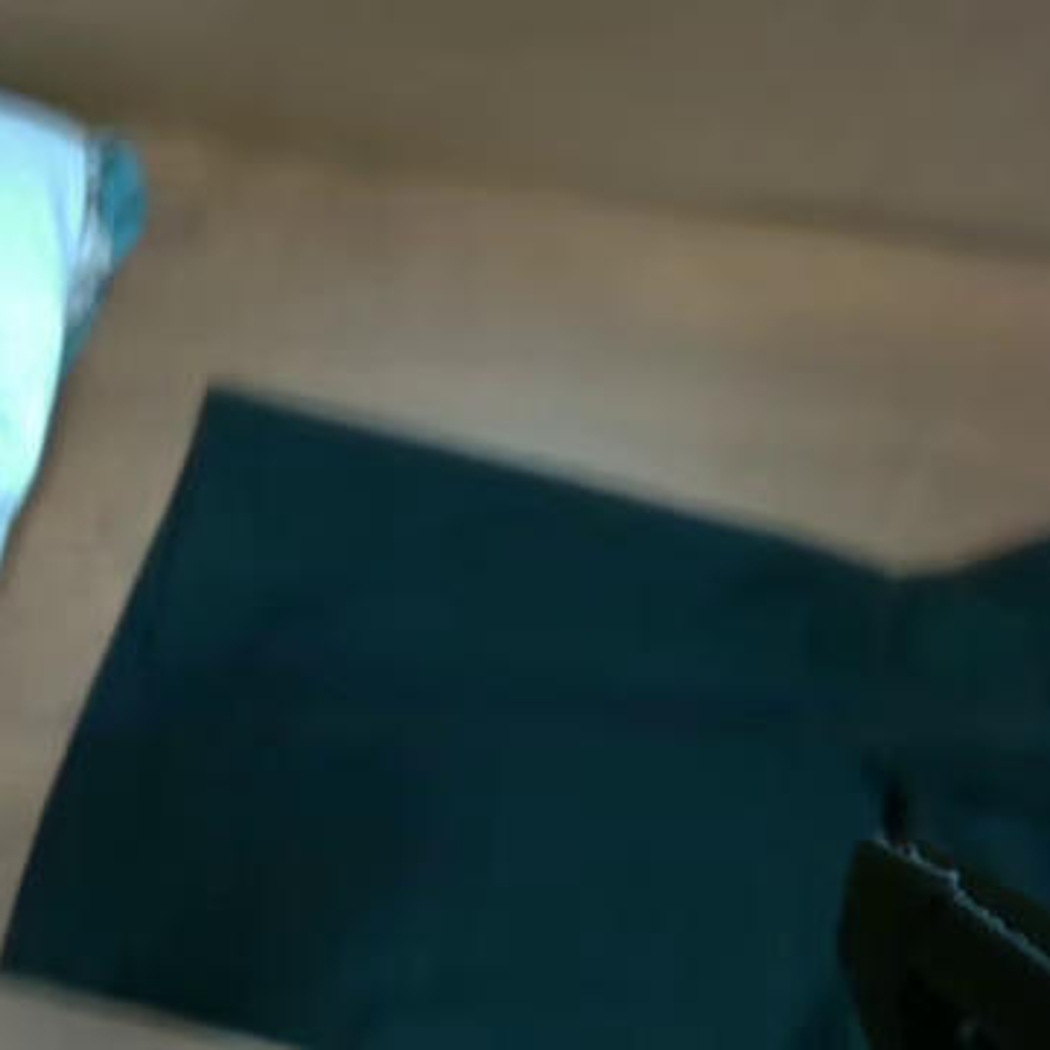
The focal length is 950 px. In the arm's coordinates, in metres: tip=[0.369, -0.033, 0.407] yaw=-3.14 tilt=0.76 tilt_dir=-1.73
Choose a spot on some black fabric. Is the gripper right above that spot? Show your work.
Black fabric: at (514, 718)
Spot straight below the gripper: (269, 819)
Offset right in the image ≈ 0.131 m
Offset up in the image ≈ 0.055 m
Image right, in the arm's axes = (cos(yaw), sin(yaw)) = (cos(-3.14), sin(-3.14)) = (-1.000, -0.002)
Image up, in the arm's axes = (-sin(yaw), cos(yaw)) = (0.002, -1.000)
Move = offset right · image right + offset up · image up = 0.131 · (-1.000, -0.002) + 0.055 · (0.002, -1.000) = (-0.131, -0.055) m
Target = tip + move = (0.369, -0.033) + (-0.131, -0.055) = (0.238, -0.088) m
Distance to move = √((-0.131)² + (-0.055)²) = 0.142 m
Lined up (within 0.02 m)? 0.142 ≥ 0.02, so no
